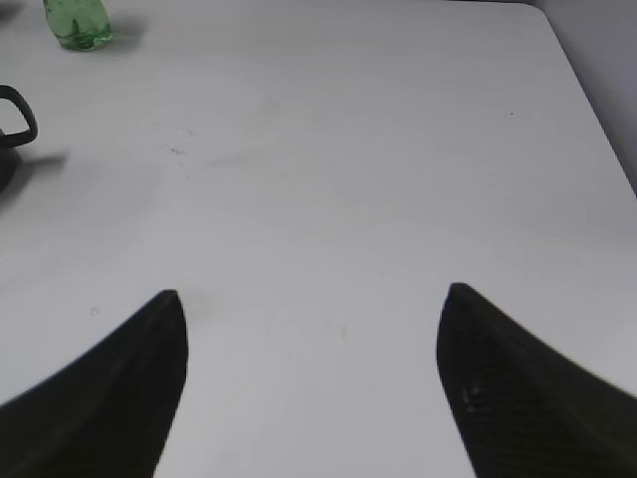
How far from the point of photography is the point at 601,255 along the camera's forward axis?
38.5cm

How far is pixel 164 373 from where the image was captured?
0.103 metres

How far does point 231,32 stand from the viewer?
1.843ft

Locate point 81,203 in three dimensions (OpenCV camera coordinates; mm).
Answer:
(-195, -14, 401)

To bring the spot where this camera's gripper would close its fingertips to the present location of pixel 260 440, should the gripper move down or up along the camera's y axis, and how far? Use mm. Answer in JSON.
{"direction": "down", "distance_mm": 107}

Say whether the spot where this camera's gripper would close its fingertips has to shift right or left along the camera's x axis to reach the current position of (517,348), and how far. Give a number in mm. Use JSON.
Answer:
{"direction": "right", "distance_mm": 37}

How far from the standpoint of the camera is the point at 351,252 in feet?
1.246

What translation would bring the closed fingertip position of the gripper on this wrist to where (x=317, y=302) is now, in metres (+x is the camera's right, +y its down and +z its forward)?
(-0.001, 0.034, 0.232)

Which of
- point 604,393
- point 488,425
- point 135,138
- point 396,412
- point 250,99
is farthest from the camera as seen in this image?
point 250,99

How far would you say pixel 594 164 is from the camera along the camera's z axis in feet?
1.463

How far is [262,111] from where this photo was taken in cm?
47.9

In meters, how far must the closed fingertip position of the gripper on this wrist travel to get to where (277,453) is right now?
0.205

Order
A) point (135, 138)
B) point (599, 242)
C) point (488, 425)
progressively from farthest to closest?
point (135, 138)
point (599, 242)
point (488, 425)

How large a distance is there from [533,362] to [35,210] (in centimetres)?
41.0

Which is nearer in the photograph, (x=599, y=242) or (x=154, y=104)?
(x=599, y=242)

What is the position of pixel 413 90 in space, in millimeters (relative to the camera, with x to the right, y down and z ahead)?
(96, -135, 505)

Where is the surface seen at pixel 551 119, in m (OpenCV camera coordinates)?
(0.227, -0.100, 0.483)

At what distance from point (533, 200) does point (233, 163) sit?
0.262 meters

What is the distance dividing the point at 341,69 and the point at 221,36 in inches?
5.75

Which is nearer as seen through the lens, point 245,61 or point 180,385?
point 180,385

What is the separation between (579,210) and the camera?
41.2cm

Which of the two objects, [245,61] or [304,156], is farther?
[245,61]

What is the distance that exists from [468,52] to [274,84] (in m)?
0.223

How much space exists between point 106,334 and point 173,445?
9.1 centimetres

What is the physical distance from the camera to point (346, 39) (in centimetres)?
56.0

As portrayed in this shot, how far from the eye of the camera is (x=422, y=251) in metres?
0.382

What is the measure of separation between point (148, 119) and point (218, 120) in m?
0.066
